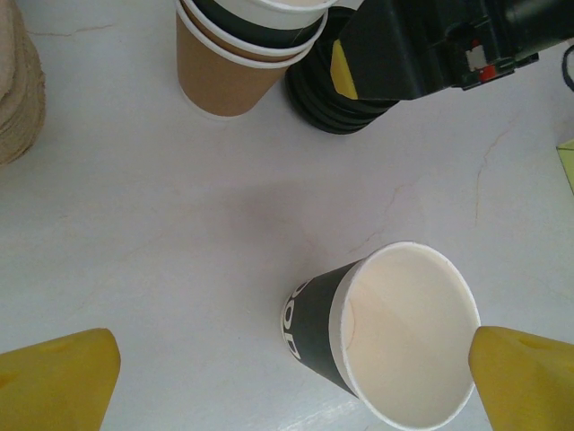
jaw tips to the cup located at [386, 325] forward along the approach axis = 12.2 centimetres
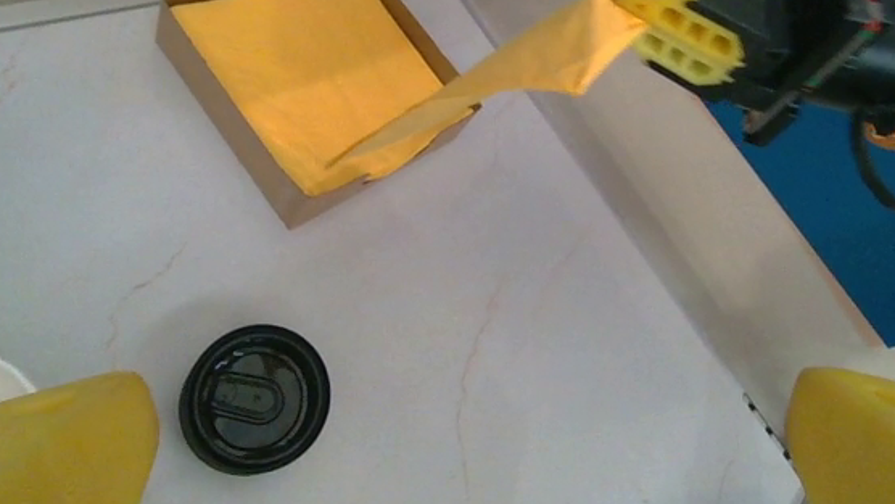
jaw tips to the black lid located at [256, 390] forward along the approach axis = 23.8 centimetres
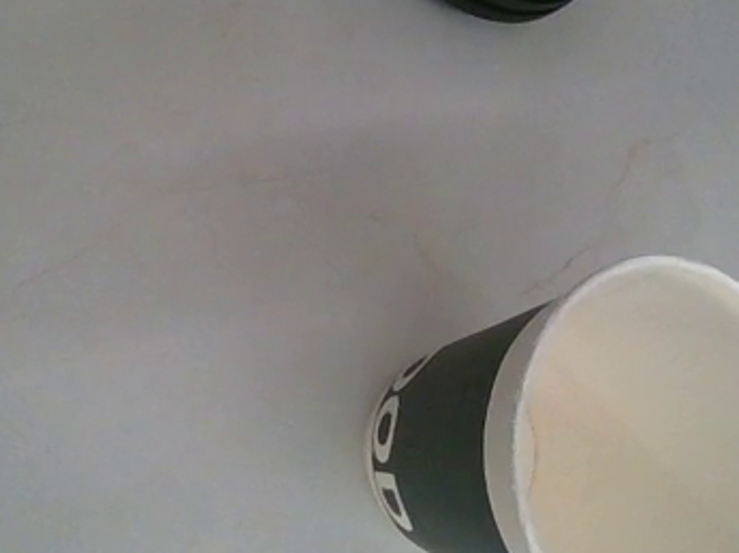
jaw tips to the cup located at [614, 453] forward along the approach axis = 13.5 centimetres
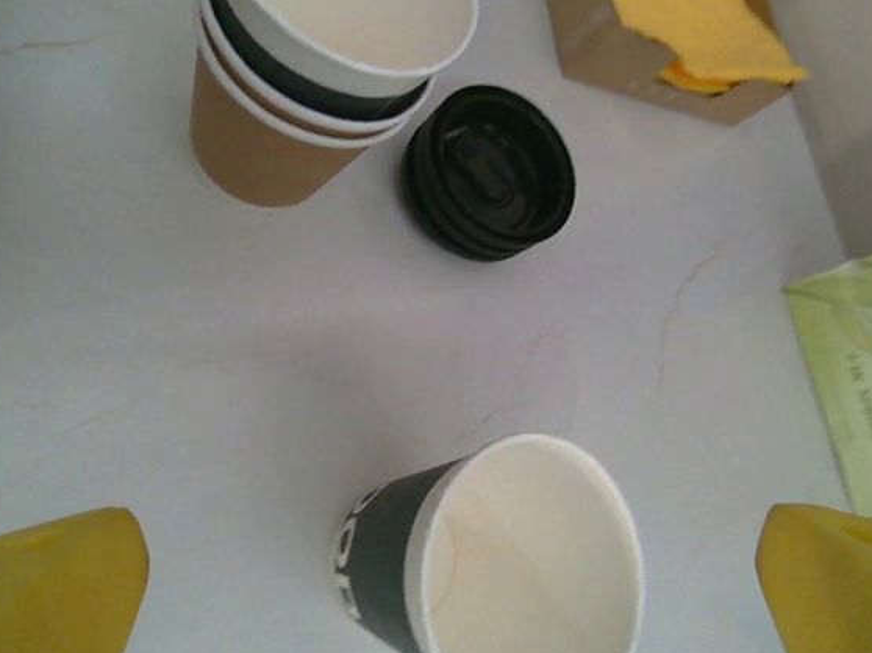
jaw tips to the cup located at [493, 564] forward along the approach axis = 12.9 centimetres
